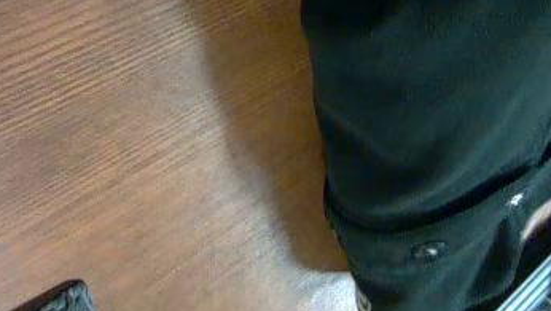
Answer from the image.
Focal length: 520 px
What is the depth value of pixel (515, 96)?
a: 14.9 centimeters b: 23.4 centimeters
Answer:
a
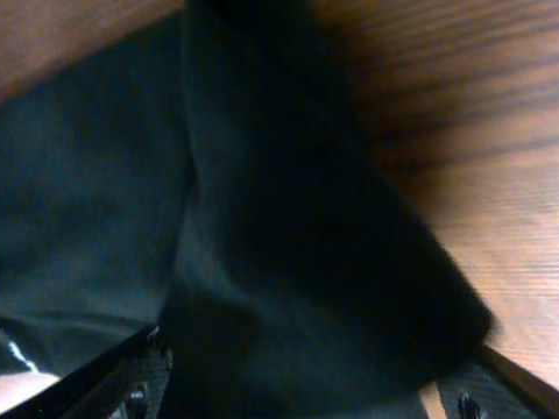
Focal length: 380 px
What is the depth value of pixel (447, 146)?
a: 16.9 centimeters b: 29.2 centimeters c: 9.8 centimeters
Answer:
c
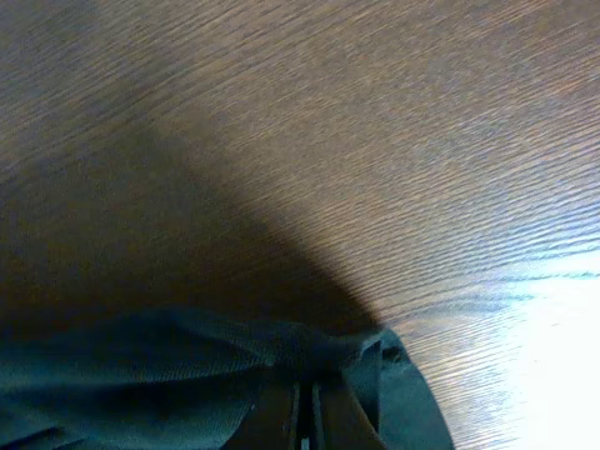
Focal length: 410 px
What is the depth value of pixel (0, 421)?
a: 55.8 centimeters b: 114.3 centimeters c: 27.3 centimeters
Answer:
c
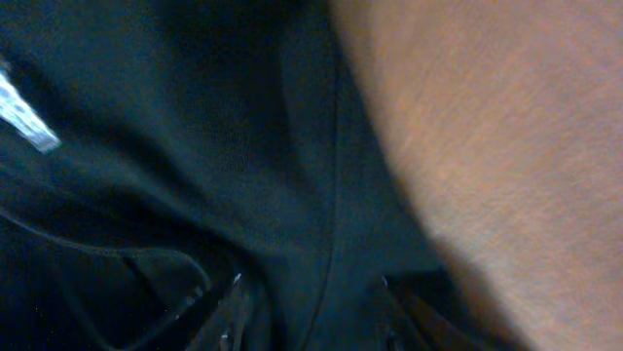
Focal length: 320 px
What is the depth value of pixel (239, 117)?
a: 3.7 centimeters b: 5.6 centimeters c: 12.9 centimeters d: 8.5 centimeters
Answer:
c
